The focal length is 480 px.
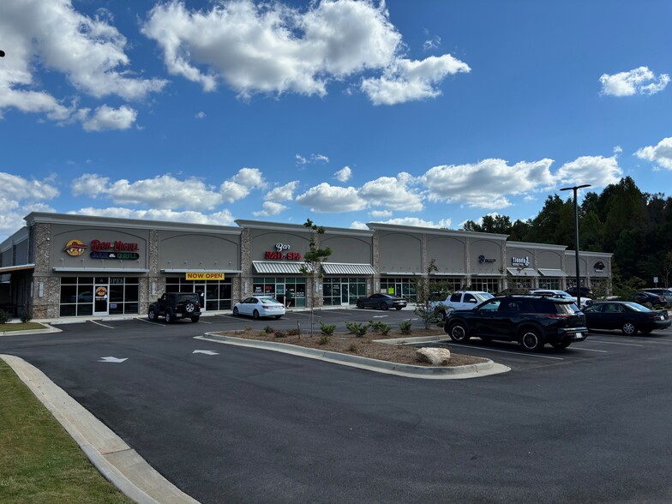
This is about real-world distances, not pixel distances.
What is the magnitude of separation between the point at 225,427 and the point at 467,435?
3.39m

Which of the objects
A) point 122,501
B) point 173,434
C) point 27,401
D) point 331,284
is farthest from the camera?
point 331,284

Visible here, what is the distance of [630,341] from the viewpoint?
61.0 feet

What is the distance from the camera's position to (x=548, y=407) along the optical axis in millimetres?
8109

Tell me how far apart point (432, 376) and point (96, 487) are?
25.5 feet

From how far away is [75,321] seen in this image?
29.5 meters

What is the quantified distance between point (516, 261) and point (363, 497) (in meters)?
57.4

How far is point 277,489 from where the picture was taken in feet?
15.7

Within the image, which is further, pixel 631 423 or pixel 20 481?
pixel 631 423

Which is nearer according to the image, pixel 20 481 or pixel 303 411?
pixel 20 481

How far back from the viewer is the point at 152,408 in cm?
800

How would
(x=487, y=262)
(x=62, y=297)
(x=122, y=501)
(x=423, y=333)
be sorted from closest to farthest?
(x=122, y=501)
(x=423, y=333)
(x=62, y=297)
(x=487, y=262)

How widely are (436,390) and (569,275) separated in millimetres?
62099

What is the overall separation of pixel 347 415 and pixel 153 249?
98.4 feet

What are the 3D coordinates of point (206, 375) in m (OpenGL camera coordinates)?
(-2.97, -2.81, -11.01)

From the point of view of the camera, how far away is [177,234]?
35.6 meters

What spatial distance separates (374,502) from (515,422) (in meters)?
3.60

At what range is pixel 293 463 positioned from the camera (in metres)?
5.48

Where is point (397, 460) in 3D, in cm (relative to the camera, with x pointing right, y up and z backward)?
(71, -242, -558)

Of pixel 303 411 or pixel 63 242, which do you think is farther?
pixel 63 242

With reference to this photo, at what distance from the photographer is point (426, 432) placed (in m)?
6.67

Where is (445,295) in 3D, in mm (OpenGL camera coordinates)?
(4644, -1839, -20469)

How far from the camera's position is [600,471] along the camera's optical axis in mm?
5219
